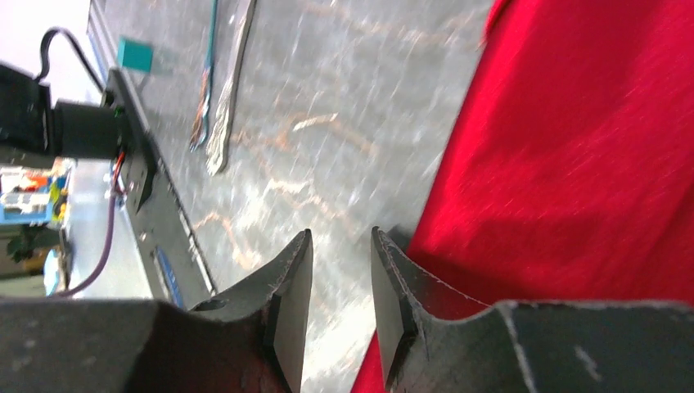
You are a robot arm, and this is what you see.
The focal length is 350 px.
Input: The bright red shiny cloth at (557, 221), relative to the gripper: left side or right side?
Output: right
